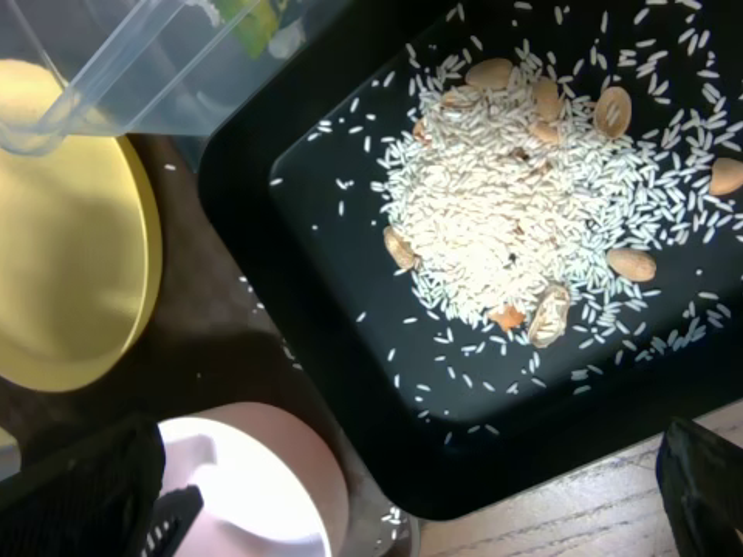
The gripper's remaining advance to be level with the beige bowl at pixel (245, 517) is 0.127 metres.
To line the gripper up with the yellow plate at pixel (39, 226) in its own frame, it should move 0.221 metres left and 0.026 metres down.
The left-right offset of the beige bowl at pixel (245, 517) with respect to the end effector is 0.090 metres left.
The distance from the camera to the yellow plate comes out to 0.299 metres.
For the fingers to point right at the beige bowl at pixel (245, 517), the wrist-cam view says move down.
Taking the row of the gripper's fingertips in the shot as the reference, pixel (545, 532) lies below it.
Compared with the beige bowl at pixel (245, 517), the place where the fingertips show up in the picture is higher.
